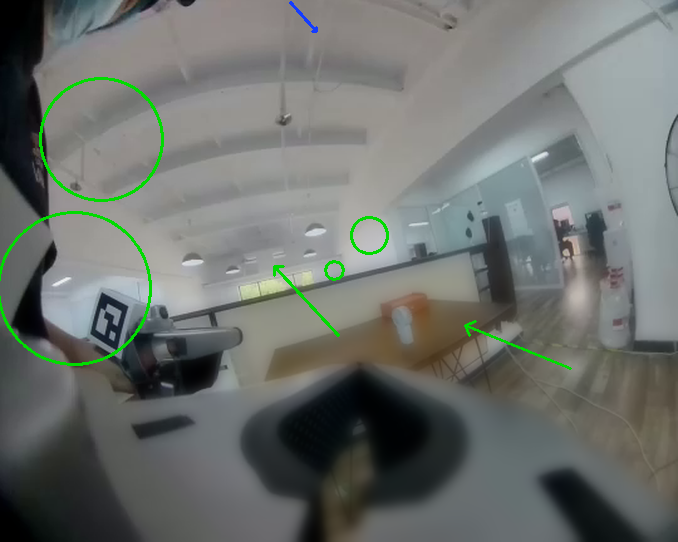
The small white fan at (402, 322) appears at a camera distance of sixty-three centimetres.
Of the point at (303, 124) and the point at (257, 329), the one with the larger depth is the point at (303, 124).
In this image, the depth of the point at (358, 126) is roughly three hundred fifteen centimetres.
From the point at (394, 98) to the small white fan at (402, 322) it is three hundred fifty-four centimetres.
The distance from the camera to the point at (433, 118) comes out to one hundred eighty-six centimetres.
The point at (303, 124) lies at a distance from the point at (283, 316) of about three hundred forty-seven centimetres.
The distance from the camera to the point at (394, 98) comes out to two hundred thirty-five centimetres.
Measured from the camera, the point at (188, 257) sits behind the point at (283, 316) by two hundred eighty-eight centimetres.
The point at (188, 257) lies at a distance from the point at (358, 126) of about four hundred sixty-four centimetres.
